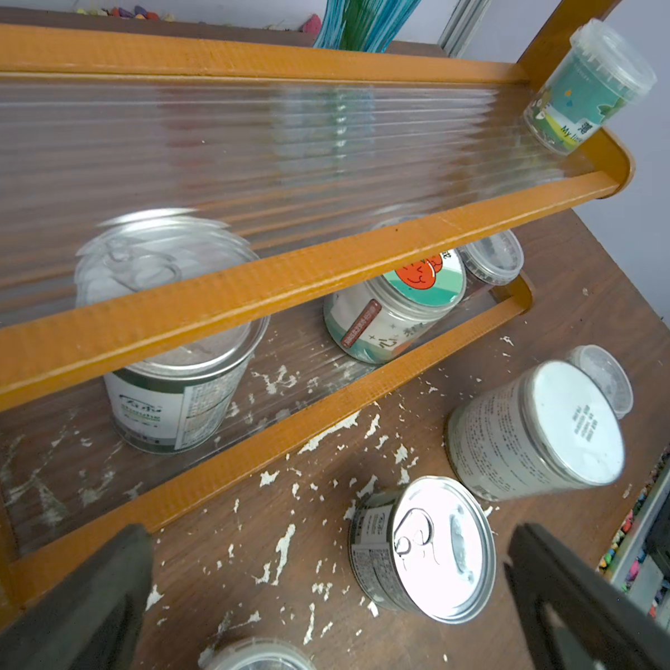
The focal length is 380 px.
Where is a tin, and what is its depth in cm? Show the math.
Location: (424, 550)
Edges: (357, 580), (491, 532)
Apparent span = √((491 - 357)² + (580 - 532)²) = 142 px
Real span ≈ 9.2 cm
Distance from the camera = focal length · real span / apparent span = 380 · 9.2 / 142 = 24.6 cm
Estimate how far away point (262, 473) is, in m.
0.266
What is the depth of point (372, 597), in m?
0.250
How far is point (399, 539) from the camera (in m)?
0.221
